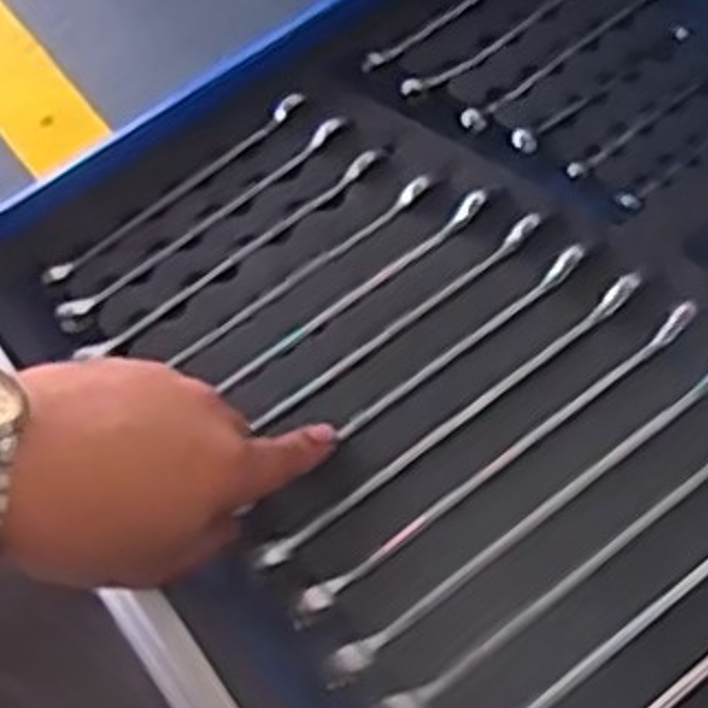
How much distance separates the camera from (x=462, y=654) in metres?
0.516

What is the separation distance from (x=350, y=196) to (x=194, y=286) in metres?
0.083

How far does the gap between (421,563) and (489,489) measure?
43 mm

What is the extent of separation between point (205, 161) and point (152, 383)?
0.534ft

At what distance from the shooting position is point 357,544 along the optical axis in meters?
0.535

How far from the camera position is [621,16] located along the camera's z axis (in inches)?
24.24

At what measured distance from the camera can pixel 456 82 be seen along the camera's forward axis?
61.1cm

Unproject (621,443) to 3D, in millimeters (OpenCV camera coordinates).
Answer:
(114, 38, 540)

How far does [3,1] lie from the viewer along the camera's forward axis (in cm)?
165.4

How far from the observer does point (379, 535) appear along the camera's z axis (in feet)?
1.759

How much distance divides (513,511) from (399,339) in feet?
0.299

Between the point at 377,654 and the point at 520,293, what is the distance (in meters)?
0.167

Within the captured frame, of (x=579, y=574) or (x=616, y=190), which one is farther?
(x=616, y=190)

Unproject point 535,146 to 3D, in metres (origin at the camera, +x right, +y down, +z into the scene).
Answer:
(0.087, -0.099, 0.597)

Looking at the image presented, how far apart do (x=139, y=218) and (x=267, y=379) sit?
104 mm

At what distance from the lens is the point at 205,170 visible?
1.982ft

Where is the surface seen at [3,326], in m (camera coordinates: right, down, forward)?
(-0.160, -0.013, 0.591)

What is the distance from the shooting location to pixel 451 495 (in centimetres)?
54.0

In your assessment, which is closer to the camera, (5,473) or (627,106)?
(5,473)

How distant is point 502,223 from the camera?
0.574 meters

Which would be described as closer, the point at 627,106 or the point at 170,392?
the point at 170,392

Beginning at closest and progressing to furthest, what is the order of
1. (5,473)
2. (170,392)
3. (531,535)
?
(5,473)
(170,392)
(531,535)

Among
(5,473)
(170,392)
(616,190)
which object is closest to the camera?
(5,473)
